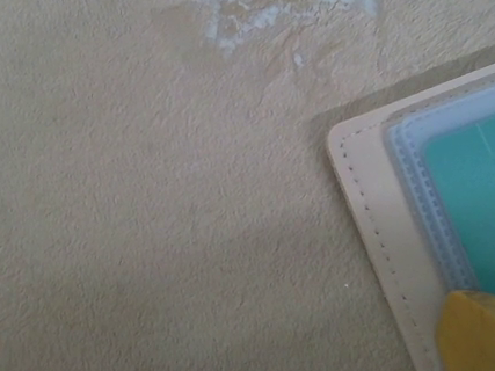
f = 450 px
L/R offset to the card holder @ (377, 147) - right 38 mm
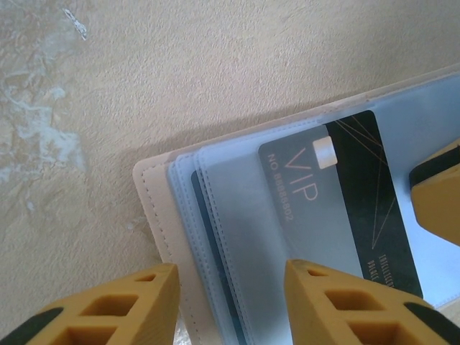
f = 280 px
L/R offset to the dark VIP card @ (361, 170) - right 53 mm
